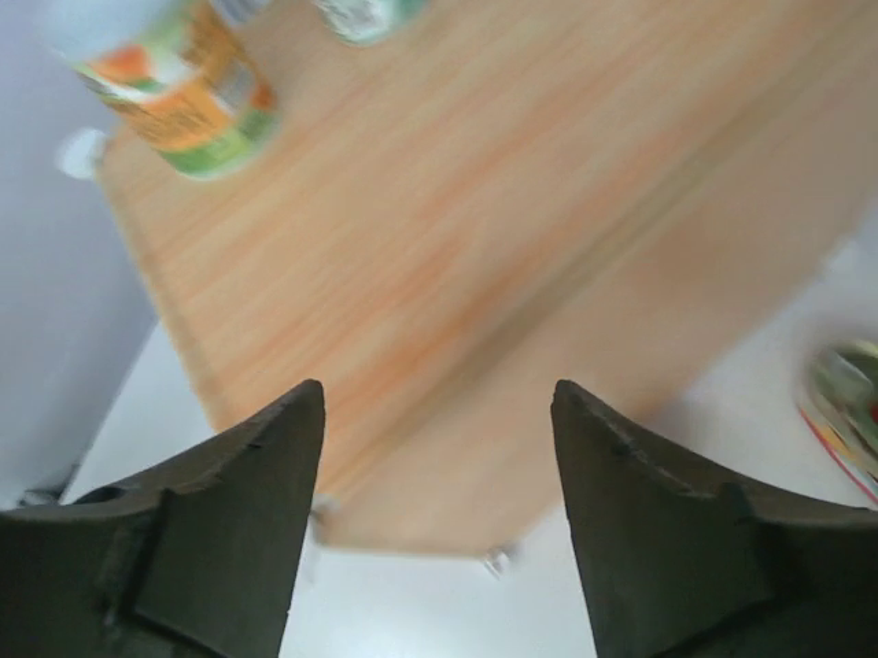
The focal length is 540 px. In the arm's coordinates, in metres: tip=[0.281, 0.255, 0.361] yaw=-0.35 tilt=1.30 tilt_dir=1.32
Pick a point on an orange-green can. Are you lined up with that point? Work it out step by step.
Orange-green can: pixel (166, 62)
Where the gripper would land if lowered vertically: (478, 419)
Error right in the picture: about -0.128 m
Error up in the picture: about 0.162 m
Picture right, in the arm's axes = (cos(yaw), sin(yaw)) = (cos(-0.35), sin(-0.35)) = (0.939, -0.343)
Picture up, in the arm's axes = (-sin(yaw), cos(yaw)) = (0.343, 0.939)
Move = error right * picture right + error up * picture up = -0.128 * (0.939, -0.343) + 0.162 * (0.343, 0.939) = (-0.065, 0.196) m
Goal = tip + move = (0.281, 0.255) + (-0.065, 0.196) = (0.216, 0.451) m
Distance to move = sqrt((-0.065)^2 + 0.196^2) = 0.206 m
Lined up (within 0.02 m)? 0.206 >= 0.02, so no
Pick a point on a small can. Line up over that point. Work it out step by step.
Small can: pixel (361, 21)
Where the gripper would land if lowered vertically: (478, 419)
Error right in the picture: about -0.061 m
Error up in the picture: about 0.226 m
Picture right, in the arm's axes = (cos(yaw), sin(yaw)) = (cos(-0.35), sin(-0.35)) = (0.939, -0.343)
Picture up, in the arm's axes = (-sin(yaw), cos(yaw)) = (0.343, 0.939)
Move = error right * picture right + error up * picture up = -0.061 * (0.939, -0.343) + 0.226 * (0.343, 0.939) = (0.020, 0.233) m
Goal = tip + move = (0.281, 0.255) + (0.020, 0.233) = (0.301, 0.488) m
Distance to move = sqrt(0.020^2 + 0.233^2) = 0.234 m
Lined up before the move (within 0.02 m)? 0.234 >= 0.02, so no
